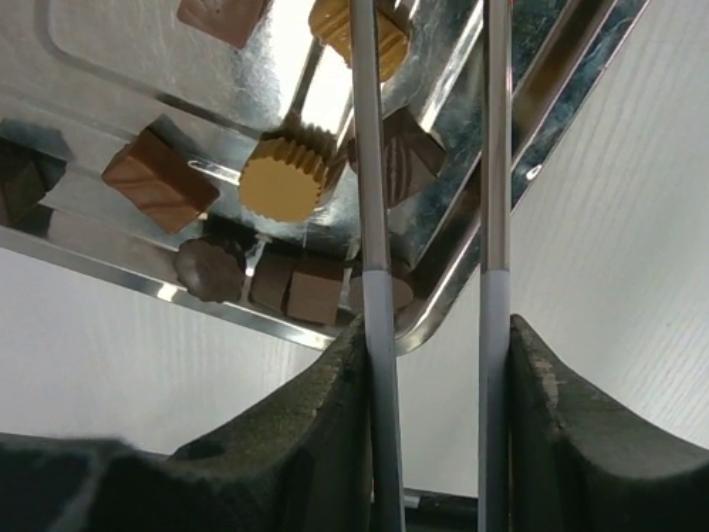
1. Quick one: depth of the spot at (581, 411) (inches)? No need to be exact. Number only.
3
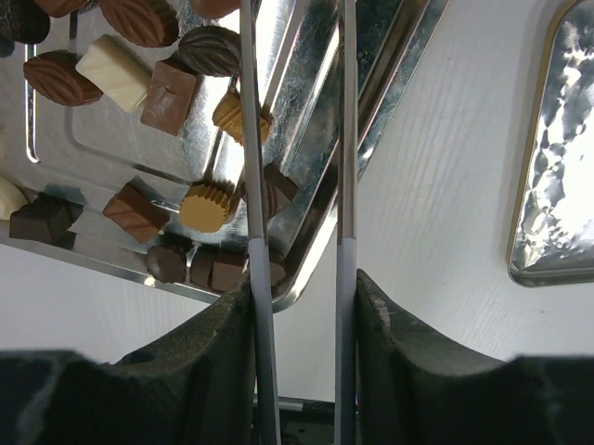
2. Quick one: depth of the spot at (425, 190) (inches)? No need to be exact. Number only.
10
